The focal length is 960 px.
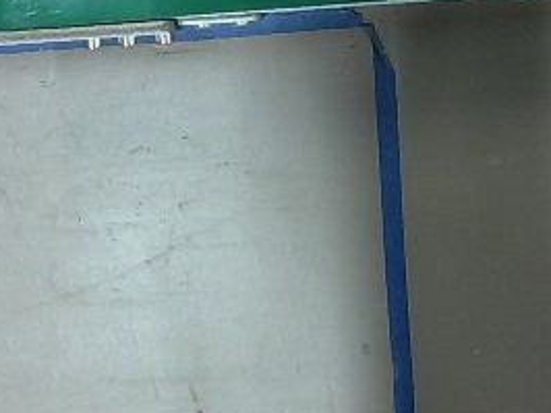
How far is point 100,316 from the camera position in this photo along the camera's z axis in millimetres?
478

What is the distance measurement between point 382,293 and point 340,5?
163 millimetres

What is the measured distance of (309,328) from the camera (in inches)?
18.75

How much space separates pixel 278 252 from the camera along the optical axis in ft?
1.531

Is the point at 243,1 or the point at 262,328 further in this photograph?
the point at 262,328

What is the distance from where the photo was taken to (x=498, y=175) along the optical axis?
453 mm

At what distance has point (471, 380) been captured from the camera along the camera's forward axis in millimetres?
480

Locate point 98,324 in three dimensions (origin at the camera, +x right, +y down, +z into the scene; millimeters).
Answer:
(-86, 57, 479)

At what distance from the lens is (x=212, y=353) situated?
481mm

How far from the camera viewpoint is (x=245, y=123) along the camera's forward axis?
1.480ft

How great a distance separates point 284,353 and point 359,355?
0.037 m

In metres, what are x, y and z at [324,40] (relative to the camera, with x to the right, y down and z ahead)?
(0.022, -0.077, 0.440)

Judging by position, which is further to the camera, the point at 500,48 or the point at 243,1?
the point at 500,48

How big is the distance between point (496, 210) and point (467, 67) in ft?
0.232

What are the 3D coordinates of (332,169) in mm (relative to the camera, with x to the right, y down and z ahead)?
(27, -18, 455)

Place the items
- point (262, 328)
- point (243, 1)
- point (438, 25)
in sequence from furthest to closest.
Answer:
point (262, 328)
point (438, 25)
point (243, 1)

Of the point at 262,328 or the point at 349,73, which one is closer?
the point at 349,73

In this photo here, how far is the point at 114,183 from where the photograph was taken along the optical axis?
1.511 ft

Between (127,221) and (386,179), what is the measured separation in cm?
12.5

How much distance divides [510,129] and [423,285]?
86mm

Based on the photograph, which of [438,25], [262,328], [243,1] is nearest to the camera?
[243,1]

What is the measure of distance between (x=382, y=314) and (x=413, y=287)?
20 mm

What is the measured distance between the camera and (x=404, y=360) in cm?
47.9
